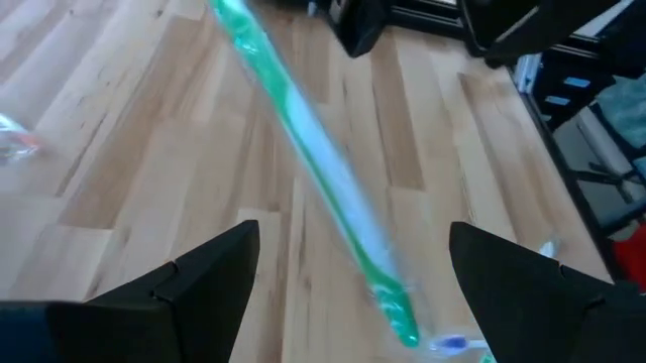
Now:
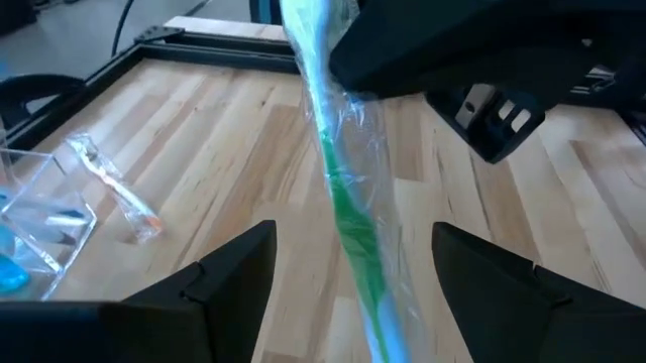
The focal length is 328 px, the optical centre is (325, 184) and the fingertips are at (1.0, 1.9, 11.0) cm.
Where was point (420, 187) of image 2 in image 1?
[325, 108]
